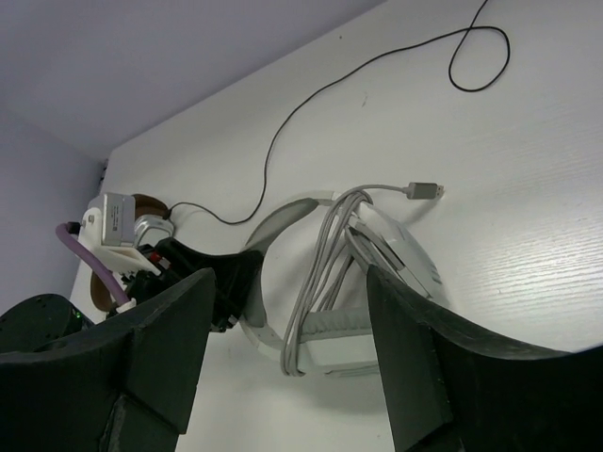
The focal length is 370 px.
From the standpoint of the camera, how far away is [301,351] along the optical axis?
312mm

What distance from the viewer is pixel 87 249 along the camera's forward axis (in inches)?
11.04

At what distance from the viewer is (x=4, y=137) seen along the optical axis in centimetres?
76.9

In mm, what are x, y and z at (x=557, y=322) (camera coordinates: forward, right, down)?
(309, 213, 79)

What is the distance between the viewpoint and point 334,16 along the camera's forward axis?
24.05 inches

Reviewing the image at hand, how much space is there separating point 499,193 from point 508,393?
1.230ft

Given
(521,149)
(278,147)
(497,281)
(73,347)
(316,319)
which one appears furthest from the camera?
(278,147)

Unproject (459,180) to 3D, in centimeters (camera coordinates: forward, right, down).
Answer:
(40.4, 17.0, -5.3)

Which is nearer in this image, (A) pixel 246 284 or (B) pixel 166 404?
(B) pixel 166 404

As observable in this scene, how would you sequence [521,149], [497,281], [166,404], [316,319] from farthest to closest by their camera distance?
1. [521,149]
2. [497,281]
3. [316,319]
4. [166,404]

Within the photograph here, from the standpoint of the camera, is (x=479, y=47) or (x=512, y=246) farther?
(x=479, y=47)

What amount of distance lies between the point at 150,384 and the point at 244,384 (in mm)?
389

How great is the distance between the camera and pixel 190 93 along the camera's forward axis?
748 mm

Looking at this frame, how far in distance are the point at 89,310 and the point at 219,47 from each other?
533mm

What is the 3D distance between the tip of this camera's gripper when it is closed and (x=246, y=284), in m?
0.22

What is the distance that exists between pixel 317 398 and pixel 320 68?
49.0 cm

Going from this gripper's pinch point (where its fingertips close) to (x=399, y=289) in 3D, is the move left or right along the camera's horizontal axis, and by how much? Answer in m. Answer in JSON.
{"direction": "right", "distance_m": 0.035}

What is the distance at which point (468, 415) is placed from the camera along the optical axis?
0.195ft

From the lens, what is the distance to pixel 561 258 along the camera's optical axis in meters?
0.33

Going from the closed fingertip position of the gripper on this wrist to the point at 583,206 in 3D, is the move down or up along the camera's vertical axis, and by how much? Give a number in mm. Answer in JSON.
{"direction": "up", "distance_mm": 39}

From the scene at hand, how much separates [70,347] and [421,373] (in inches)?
2.93

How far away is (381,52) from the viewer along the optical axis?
54.6cm

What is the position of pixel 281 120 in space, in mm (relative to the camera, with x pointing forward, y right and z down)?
(605, -36, -177)

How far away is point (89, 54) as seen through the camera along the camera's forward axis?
66.8 cm

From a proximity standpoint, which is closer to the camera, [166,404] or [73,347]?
[73,347]

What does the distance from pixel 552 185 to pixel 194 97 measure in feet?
2.15

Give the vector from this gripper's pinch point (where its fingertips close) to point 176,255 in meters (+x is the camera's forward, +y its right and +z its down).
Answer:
(0.160, -0.100, 0.003)
